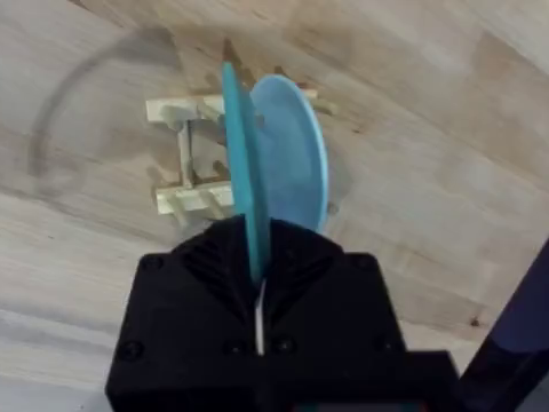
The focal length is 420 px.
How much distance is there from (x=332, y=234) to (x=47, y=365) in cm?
26.1

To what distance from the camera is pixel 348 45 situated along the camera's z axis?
1.073 ft

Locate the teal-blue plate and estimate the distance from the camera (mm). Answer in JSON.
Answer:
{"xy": [277, 160], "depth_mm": 258}

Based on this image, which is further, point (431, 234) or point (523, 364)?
point (523, 364)

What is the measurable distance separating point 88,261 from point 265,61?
0.202m

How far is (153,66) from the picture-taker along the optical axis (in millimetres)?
285

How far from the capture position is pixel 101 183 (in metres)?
0.298

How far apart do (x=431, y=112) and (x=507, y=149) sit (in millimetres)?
100

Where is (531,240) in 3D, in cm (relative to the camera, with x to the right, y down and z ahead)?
(27.7, 3.8, 46.7)

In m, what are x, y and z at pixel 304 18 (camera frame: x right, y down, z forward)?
(0.022, -0.139, 0.309)

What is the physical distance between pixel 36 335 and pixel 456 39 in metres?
0.417

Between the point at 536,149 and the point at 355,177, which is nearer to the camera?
the point at 355,177

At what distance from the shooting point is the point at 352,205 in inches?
14.82

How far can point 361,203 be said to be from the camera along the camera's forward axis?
14.89 inches

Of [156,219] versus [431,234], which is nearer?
[156,219]

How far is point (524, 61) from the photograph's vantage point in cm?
38.8

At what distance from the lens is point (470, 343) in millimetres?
489

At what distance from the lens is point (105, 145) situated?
0.291 m
